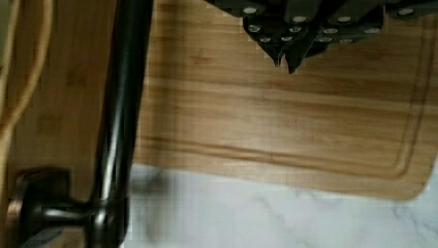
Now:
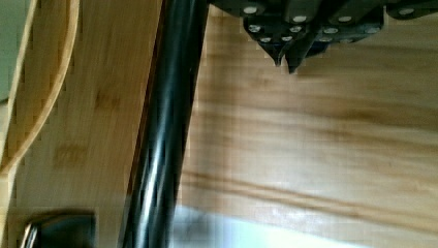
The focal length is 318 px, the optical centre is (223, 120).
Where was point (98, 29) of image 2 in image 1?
[64, 20]
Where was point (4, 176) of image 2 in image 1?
[0, 139]
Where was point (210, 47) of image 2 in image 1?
[159, 30]
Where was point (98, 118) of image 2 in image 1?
[68, 93]
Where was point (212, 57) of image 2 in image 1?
[161, 39]
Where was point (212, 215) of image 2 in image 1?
[170, 171]
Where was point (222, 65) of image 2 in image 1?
[170, 46]
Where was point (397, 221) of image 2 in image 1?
[304, 164]
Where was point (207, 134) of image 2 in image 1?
[161, 105]
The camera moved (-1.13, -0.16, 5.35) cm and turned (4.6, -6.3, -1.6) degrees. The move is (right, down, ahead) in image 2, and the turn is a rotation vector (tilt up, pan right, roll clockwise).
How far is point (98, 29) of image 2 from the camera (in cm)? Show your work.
Match in image 1: (64, 20)
Lens distortion: small
Without the rotation = (64, 20) rotated by (-4.6, 6.3, 1.6) degrees = (111, 48)
Shift in y = 48 - 29 = 19 px
Pixels from centre = 48 - 120 = -72 px
Depth = (focal length * move down - pixels from centre * move ahead) / shift = (318 * (-0.16) - (-72) * 5.35) / 19 = (-50.88 - (-385.2)) / 19 = 334.32 / 19 = 17.6 cm
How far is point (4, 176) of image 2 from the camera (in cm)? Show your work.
Match in image 1: (0, 139)
Lens distortion: small
Without the rotation = (0, 139) rotated by (-4.6, 6.3, 1.6) degrees = (47, 157)
Shift in x = 47 - 4 = 43 px
Pixels from centre = 47 - 223 = -176 px
Depth = (focal length * move right - pixels from centre * move ahead) / shift = (318 * (-1.13) - (-176) * 5.35) / 43 = (-359.34 - (-941.6)) / 43 = 582.26 / 43 = 13.5 cm
